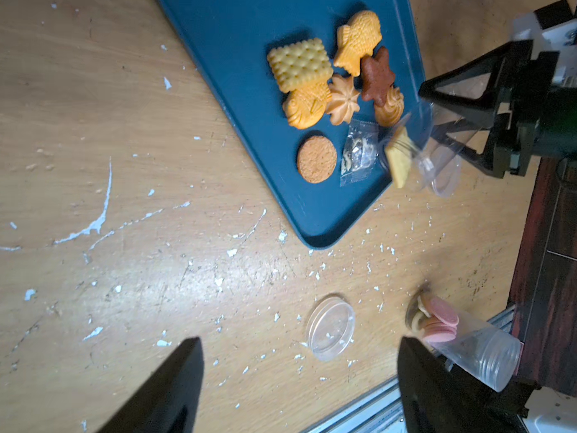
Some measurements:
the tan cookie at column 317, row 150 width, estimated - 1.6 inches.
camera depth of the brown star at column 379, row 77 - 10.7 inches.
